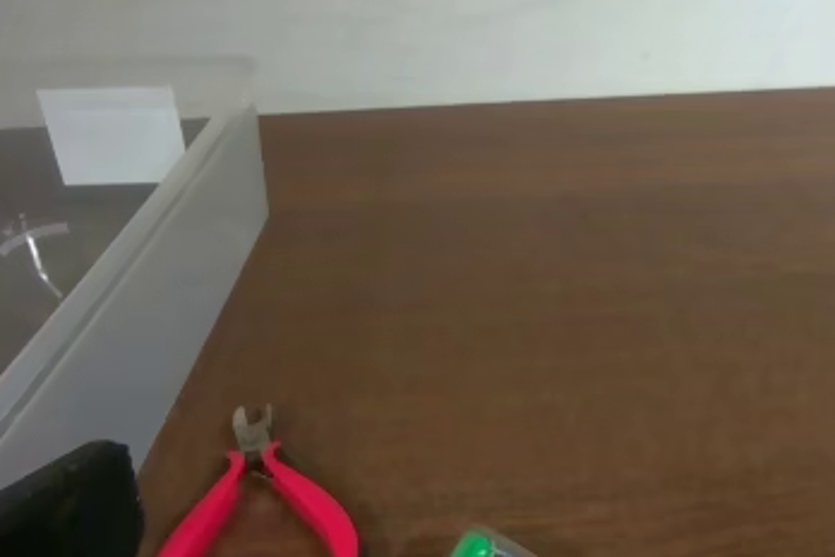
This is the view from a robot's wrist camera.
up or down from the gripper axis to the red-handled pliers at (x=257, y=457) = down
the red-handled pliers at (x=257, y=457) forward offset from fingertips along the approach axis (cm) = 16.4
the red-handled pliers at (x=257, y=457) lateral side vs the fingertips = left
